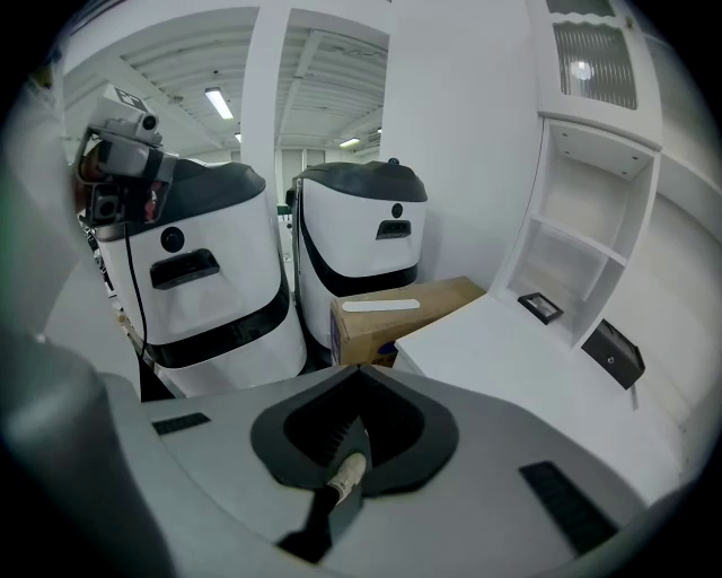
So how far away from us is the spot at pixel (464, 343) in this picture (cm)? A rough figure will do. 28 cm.
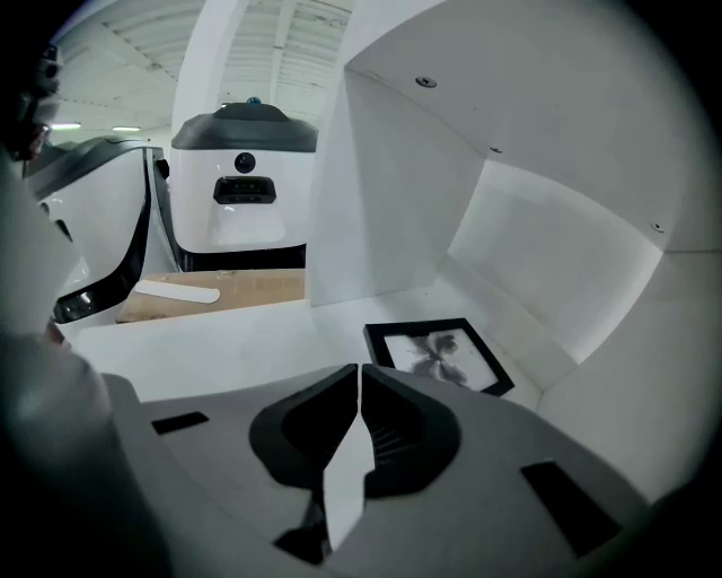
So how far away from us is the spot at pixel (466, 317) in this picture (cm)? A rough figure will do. 23 cm.
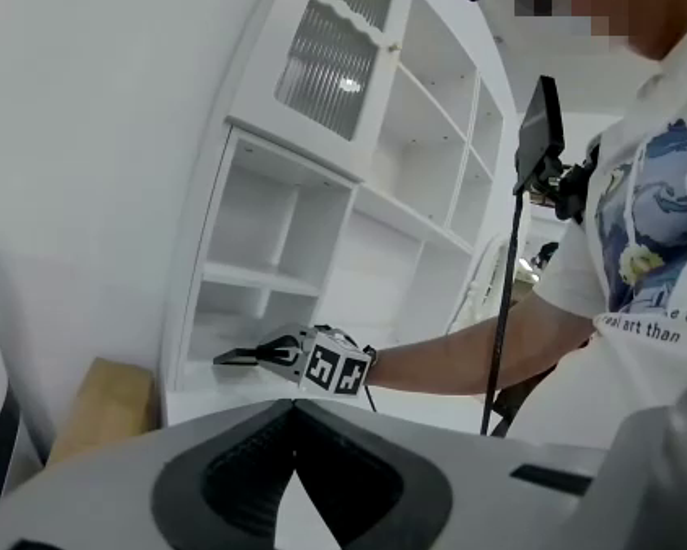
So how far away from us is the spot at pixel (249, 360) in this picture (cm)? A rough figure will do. 42 cm.
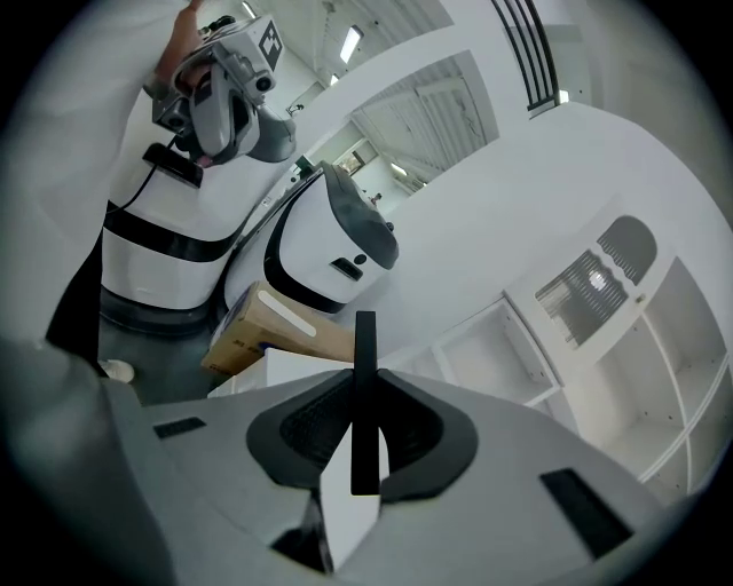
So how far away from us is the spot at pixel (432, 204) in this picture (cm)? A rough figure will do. 109 cm.
